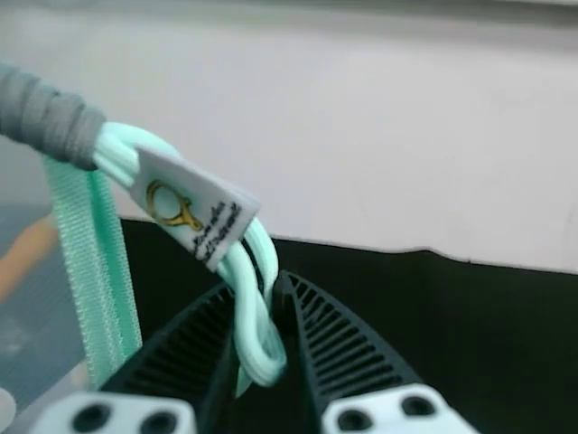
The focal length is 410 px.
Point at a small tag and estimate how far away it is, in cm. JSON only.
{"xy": [205, 212], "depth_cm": 9.8}
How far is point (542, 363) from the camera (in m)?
0.316
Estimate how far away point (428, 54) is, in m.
0.361
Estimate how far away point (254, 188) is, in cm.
43.9
